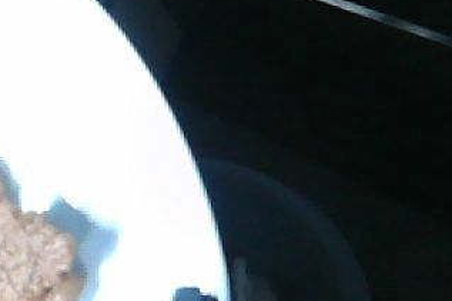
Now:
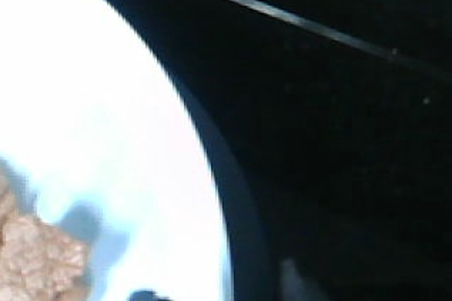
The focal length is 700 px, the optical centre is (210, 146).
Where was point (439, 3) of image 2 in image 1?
out of view
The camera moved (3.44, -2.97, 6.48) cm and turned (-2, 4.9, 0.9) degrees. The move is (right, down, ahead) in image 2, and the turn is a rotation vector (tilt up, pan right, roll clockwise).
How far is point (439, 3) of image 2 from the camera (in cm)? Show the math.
In image 1: out of view, so can't triangulate
Depth ~ 15.6 cm
